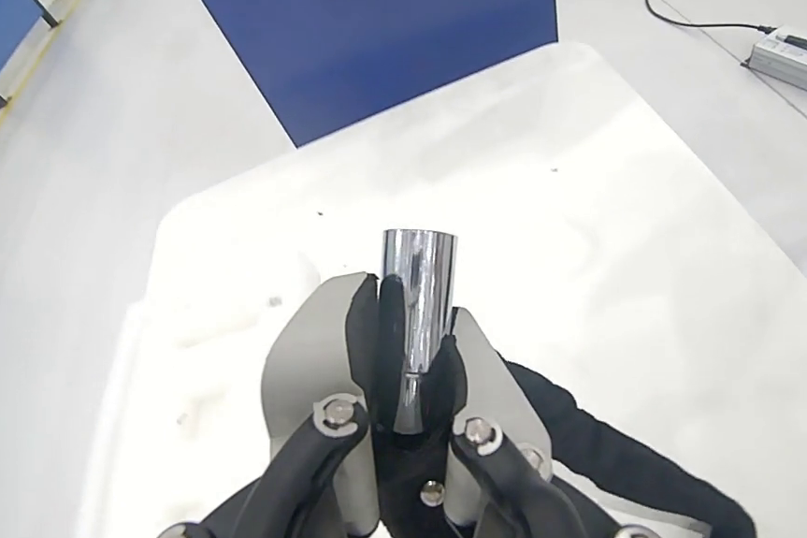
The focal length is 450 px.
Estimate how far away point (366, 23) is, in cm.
54.1
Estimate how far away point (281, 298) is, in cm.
41.3
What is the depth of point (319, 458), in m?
0.079
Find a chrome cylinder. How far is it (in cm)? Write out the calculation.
Position in the image: (417, 259)
Edge pixels: (409, 433), (419, 230)
Apparent size = √((419 − 409)² + (433 − 230)²) = 203 px
Actual size ≈ 5.1 cm
Distance from the camera = focal length × actual size ÷ apparent size = 450 × 5.1 ÷ 203 = 11.3 cm
